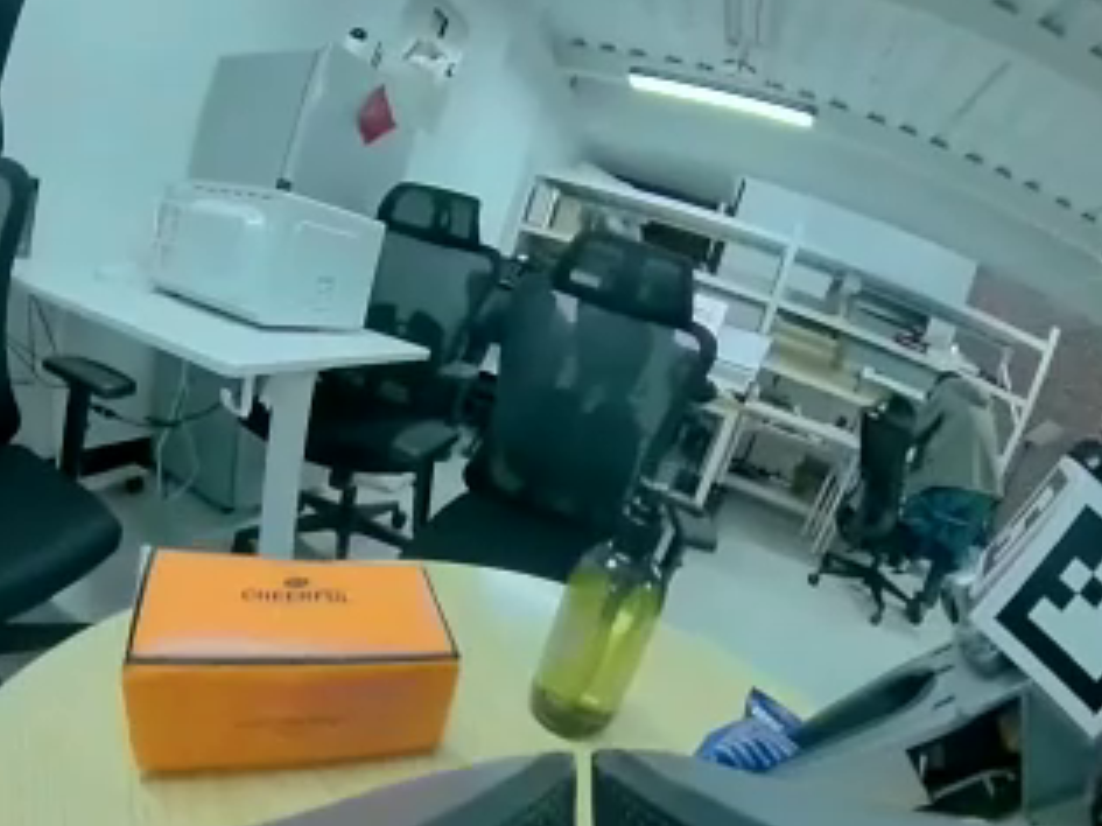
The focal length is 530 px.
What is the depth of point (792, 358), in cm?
487.3
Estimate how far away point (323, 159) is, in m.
1.679
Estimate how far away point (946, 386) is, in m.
3.646
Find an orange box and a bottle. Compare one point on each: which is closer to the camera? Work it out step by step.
Orange box: pixel (253, 659), depth ~ 22.8 cm
Bottle: pixel (610, 603), depth ~ 34.9 cm
Comparison: 22.8 < 34.9
Closer to the camera: orange box
